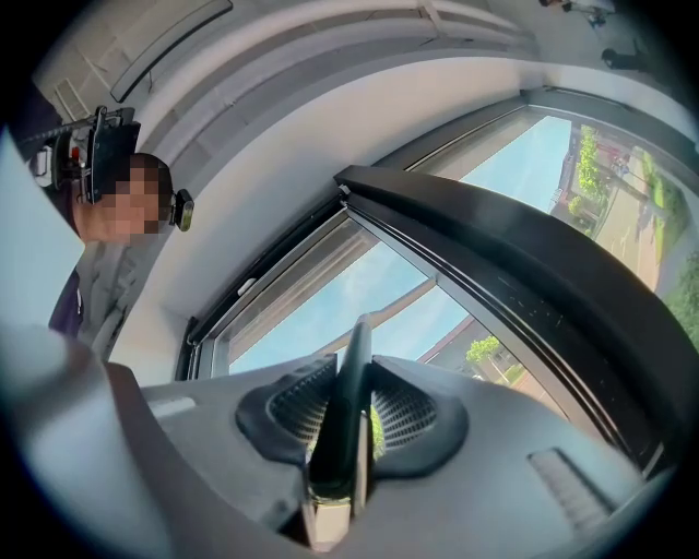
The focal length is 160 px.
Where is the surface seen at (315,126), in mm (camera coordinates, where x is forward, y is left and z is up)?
(376, 114, 436)

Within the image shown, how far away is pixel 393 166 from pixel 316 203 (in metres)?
0.283

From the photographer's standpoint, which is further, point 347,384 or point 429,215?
point 429,215

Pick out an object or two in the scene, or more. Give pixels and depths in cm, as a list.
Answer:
- dark handle (346, 416): 7.7 cm

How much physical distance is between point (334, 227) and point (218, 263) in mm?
424

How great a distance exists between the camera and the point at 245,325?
52.2cm

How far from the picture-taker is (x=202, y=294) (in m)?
0.513

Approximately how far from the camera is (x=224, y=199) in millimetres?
391

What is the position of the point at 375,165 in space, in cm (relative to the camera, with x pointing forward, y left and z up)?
(49.8, -6.8, 37.8)

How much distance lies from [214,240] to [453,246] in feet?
2.078

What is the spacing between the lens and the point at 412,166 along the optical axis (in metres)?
0.485

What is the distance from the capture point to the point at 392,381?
82 mm

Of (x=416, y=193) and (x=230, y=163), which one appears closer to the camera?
(x=416, y=193)

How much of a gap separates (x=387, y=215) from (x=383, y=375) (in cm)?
27.0

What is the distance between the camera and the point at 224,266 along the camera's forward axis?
0.500m

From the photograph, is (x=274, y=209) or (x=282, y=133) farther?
(x=274, y=209)

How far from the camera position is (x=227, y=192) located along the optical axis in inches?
15.20

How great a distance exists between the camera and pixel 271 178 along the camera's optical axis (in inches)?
16.42
